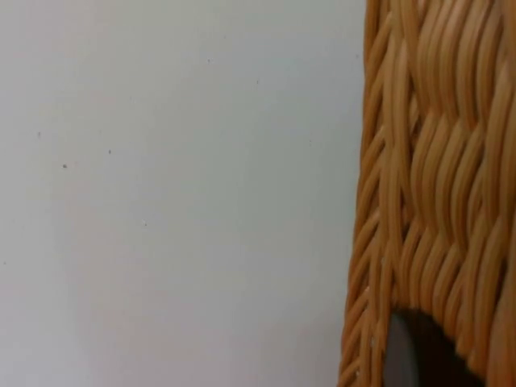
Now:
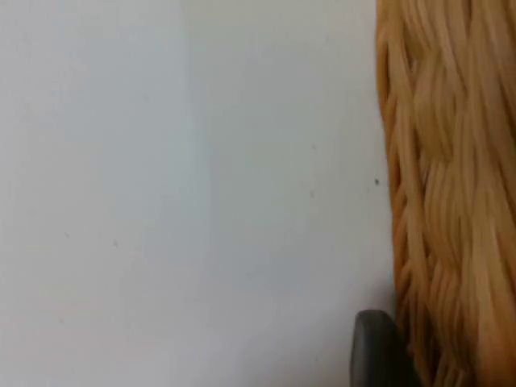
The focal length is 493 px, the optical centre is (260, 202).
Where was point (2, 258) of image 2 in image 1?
out of view
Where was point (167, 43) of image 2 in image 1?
out of view
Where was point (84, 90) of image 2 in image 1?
out of view
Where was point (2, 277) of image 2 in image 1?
out of view
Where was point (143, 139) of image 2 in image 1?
out of view
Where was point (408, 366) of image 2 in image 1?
on the gripper
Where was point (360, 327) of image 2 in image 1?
on the gripper
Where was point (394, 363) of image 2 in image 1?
on the gripper
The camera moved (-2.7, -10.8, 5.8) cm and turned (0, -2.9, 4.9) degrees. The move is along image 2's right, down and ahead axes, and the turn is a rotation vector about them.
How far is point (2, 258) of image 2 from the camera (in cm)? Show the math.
Match in image 1: out of view, so can't triangulate
Depth by eye ~ 11.6 cm
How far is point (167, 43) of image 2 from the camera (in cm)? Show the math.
Match in image 1: out of view, so can't triangulate
Depth by eye ~ 12.4 cm
